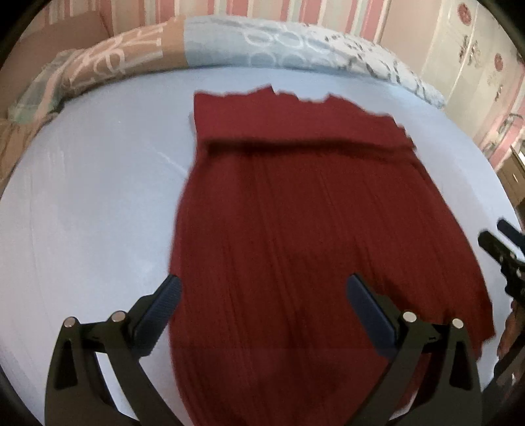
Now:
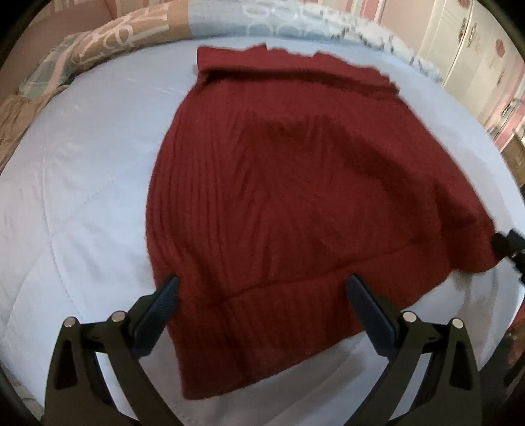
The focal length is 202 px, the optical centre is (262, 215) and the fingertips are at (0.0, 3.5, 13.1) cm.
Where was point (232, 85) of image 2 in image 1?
[239, 163]
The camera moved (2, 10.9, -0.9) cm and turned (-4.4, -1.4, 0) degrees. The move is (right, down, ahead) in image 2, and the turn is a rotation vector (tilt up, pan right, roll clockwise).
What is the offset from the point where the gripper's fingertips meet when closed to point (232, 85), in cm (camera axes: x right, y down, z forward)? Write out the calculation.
Match in image 1: (239, 163)
Lens distortion: too large to triangulate
Depth ≈ 25.6 cm
Right of the camera ≈ -4.5 cm
Down from the camera ≈ -19.6 cm
From the fingertips = (right, down, depth) − fingertips = (-4.5, -19.6, 25.6) − (0.0, 3.5, 13.1) = (-4.5, -23.1, 12.5) cm
Between the fingers? no
